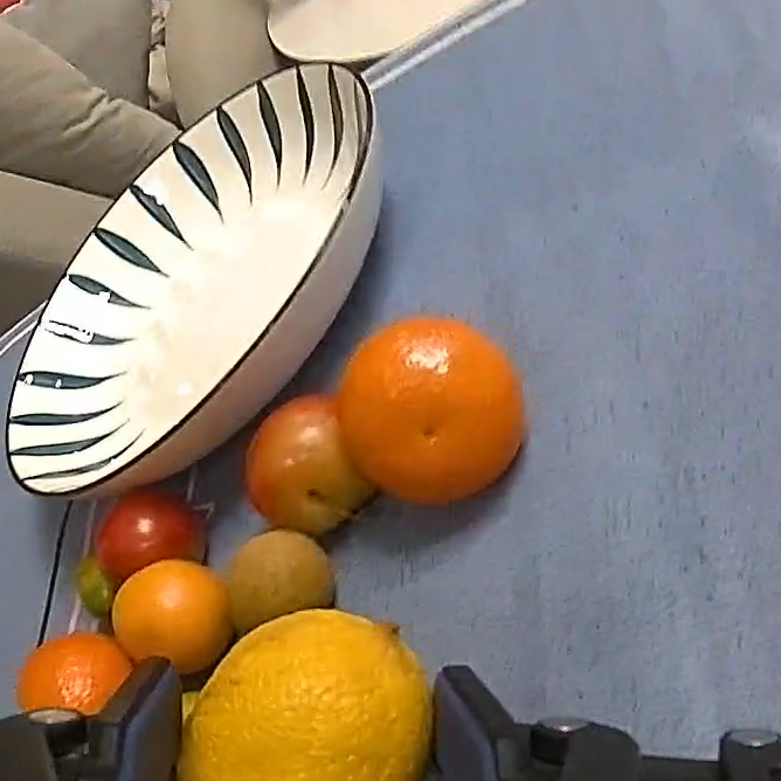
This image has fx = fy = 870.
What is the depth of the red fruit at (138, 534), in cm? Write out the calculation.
True size ≈ 3.3 cm
Endpoints: (93, 550), (197, 515)
Size in the image = sqrt((197 - 93)^2 + (550 - 515)^2) = 110 px
Distance from the camera = focal length * true size / size in the image = 870 * 3.3 / 110 = 26.1 cm
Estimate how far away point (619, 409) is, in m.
0.174
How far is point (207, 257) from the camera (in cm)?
33.5
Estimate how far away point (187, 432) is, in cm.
22.9
